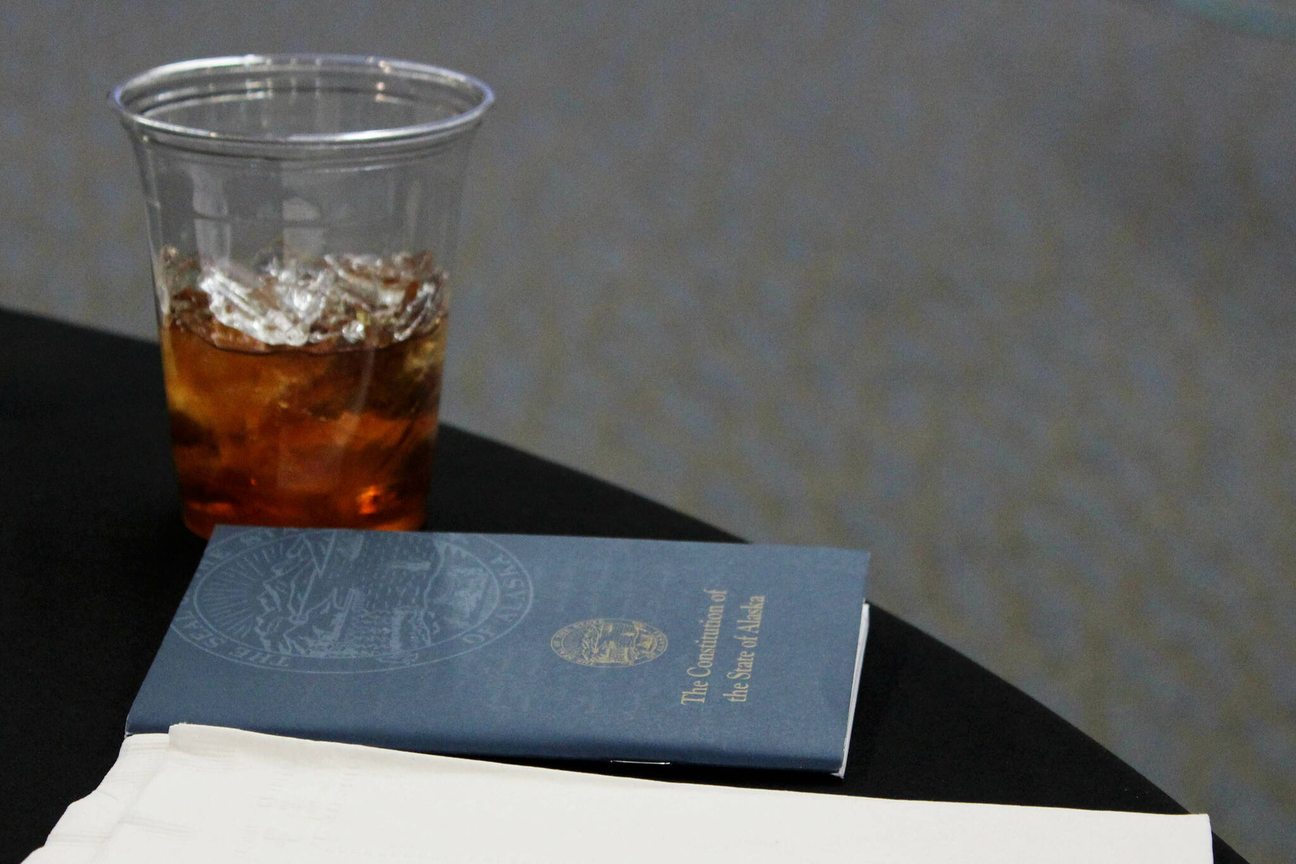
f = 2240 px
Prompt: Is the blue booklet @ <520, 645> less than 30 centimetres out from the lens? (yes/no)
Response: No.

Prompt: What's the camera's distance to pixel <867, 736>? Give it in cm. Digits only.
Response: 50.8

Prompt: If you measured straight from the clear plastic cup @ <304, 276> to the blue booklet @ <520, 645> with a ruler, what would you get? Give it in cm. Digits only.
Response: 11.3

